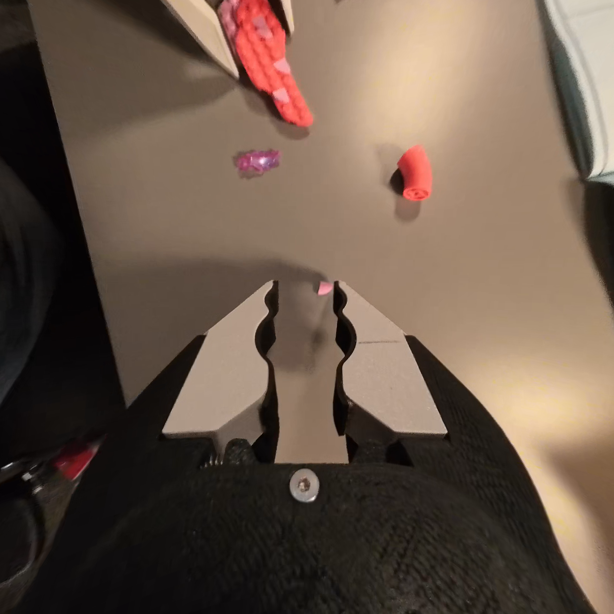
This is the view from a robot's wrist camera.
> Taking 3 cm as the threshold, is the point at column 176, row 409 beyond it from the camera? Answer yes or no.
yes
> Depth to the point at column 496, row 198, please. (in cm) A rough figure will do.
Approximately 16 cm.
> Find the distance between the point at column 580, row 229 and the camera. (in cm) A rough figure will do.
It's roughly 16 cm from the lens.
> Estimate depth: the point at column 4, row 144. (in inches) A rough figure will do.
Looks like 10 in.
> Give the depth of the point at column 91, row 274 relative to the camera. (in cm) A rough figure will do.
That's 26 cm.
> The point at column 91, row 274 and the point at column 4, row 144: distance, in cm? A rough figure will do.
Roughly 15 cm in a straight line.
